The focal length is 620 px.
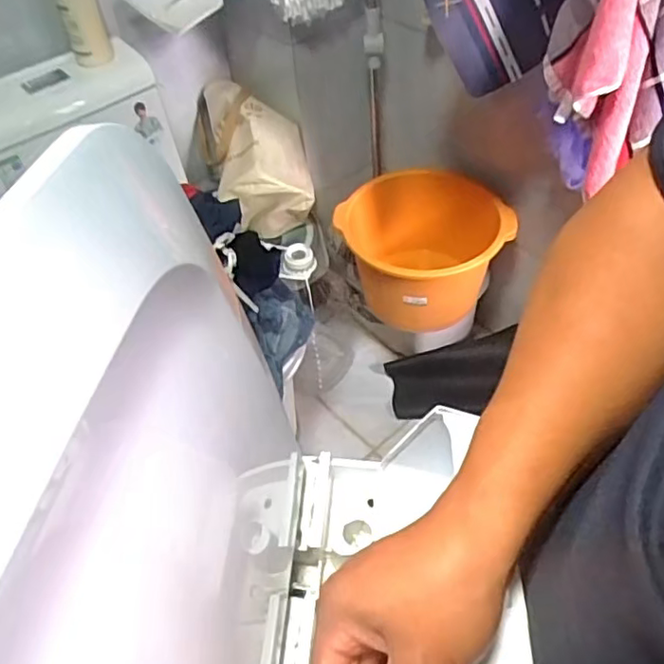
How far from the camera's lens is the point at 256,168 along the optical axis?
1234mm

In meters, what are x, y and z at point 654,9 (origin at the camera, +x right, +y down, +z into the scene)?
(0.373, -0.374, 0.716)

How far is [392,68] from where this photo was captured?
1.243m

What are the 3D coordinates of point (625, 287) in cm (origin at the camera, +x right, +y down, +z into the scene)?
(15.0, -2.3, 31.6)

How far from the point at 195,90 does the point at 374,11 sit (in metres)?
0.359

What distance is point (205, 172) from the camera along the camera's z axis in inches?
50.88

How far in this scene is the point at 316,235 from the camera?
1.467 meters

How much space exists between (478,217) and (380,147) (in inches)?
10.93

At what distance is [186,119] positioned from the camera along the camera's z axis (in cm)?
119.7

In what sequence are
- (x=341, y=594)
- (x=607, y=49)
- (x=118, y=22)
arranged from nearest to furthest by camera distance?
(x=341, y=594)
(x=607, y=49)
(x=118, y=22)

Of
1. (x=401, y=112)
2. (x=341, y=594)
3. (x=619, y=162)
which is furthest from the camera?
(x=401, y=112)

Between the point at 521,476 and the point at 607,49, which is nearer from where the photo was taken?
the point at 521,476

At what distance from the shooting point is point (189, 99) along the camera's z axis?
117.7 cm

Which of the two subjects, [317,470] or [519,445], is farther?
[317,470]

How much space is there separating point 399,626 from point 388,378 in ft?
4.145

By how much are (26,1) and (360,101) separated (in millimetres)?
640

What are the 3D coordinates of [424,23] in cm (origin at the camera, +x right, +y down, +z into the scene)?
(16.9, -56.3, 112.8)

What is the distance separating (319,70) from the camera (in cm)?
119.5

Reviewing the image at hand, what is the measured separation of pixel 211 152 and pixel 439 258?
58.0 cm

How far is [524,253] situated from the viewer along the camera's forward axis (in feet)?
4.660

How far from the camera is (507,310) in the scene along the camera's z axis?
155.3 cm

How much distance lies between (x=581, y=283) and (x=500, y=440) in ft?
0.307

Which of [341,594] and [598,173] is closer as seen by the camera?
[341,594]
